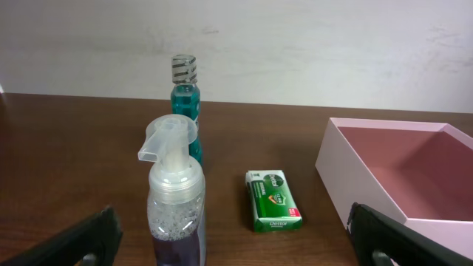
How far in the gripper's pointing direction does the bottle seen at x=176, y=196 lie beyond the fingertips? 5.8 cm ahead.
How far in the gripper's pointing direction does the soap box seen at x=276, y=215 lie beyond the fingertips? 14.2 cm ahead.
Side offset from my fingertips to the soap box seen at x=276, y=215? 4.7 cm right, more or less.
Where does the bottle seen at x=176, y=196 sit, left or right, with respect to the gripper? I'd say left.
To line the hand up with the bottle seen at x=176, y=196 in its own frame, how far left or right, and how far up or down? It's 4.1 cm left and 4.0 cm down in the gripper's frame.
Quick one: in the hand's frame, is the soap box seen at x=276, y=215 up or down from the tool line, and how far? Move the gripper 14.0 cm down.
